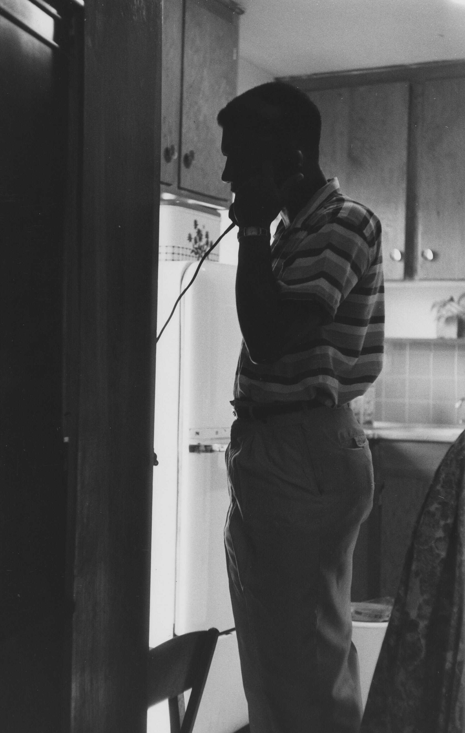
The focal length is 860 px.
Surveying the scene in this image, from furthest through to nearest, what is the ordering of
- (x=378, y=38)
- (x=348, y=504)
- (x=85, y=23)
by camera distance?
(x=378, y=38) → (x=348, y=504) → (x=85, y=23)

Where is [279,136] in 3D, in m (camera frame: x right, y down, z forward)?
(0.07, -0.33, 1.24)

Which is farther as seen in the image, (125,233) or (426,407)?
(426,407)

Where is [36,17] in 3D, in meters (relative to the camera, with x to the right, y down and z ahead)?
(-0.18, -0.32, 0.78)

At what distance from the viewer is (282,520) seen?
1.23 m

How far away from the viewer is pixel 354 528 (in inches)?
49.7

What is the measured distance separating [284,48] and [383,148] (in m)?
0.57

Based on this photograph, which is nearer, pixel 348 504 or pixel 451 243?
pixel 348 504

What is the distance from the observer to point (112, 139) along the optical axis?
2.85ft

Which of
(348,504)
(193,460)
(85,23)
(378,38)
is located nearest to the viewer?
(85,23)

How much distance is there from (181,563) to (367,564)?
129 centimetres

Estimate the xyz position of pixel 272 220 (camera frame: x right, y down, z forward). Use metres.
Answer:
(0.06, -0.21, 1.22)

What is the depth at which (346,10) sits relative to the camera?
115 inches

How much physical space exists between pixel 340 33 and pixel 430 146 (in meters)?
0.60

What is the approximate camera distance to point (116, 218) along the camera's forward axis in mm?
881

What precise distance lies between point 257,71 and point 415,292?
1185mm

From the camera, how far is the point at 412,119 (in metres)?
3.46

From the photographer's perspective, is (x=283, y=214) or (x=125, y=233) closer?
(x=125, y=233)

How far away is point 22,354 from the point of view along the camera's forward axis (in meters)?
0.83

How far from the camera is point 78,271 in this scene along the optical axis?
850mm

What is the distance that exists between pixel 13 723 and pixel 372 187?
2992 mm

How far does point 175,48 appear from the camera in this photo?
8.04 ft

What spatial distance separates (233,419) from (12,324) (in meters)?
1.47
